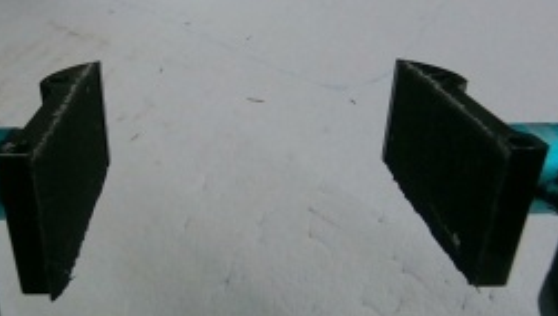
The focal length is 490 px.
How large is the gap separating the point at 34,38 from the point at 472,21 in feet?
0.796

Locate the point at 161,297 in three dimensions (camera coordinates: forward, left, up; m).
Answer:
(0.165, 0.041, -0.048)

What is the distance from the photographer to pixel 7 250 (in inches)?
6.79

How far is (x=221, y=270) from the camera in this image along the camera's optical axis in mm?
173

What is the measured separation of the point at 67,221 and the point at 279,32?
7.86 inches

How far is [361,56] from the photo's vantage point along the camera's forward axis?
250 mm

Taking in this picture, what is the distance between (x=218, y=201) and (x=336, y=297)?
0.056m

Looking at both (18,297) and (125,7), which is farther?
(125,7)

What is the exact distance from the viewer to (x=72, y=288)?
0.541 ft

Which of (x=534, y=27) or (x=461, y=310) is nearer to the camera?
(x=461, y=310)

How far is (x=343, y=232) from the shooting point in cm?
18.5

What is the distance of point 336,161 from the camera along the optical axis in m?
0.206

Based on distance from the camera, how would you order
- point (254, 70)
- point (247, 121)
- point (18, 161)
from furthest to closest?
1. point (254, 70)
2. point (247, 121)
3. point (18, 161)

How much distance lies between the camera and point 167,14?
273mm

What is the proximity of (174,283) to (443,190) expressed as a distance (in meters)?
0.106

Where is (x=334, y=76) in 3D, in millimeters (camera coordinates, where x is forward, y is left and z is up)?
(240, -26, 40)

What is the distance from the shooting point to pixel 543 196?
0.087 meters

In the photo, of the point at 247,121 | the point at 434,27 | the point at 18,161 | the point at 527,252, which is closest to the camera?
the point at 18,161

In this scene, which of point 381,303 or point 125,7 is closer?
point 381,303

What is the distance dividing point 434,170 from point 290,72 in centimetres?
15.3

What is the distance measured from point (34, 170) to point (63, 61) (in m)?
0.196

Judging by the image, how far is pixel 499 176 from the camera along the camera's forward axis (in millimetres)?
81

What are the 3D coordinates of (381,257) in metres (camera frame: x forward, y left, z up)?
(0.179, -0.035, -0.034)
